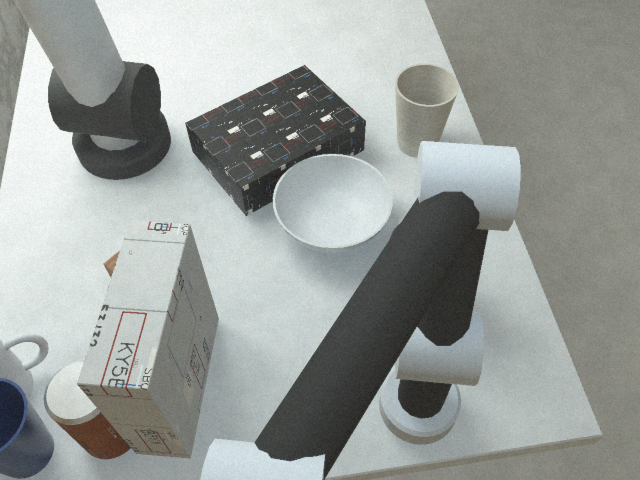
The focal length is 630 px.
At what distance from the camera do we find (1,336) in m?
0.782

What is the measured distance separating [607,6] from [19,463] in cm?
220.4

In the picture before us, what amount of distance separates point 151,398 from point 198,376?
15.9cm

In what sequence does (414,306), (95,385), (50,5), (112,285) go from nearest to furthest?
(414,306)
(95,385)
(112,285)
(50,5)

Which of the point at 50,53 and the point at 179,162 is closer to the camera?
the point at 50,53

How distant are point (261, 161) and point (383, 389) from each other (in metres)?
0.349

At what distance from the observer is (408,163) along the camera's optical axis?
0.937 m

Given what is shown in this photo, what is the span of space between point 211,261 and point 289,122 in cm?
22.9

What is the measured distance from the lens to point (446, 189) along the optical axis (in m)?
0.475

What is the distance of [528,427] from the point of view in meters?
0.709

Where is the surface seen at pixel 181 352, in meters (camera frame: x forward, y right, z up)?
(0.627, -0.137, -0.112)

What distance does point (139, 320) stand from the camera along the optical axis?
22.29 inches

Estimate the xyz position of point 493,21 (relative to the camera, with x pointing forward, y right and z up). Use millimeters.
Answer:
(2088, 574, 722)

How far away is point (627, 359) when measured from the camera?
1.397m

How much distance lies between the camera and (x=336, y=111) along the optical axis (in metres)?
0.913

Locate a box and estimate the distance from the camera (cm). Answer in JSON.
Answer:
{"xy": [153, 341], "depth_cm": 55.4}

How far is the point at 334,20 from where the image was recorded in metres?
1.135

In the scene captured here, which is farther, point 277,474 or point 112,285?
point 112,285
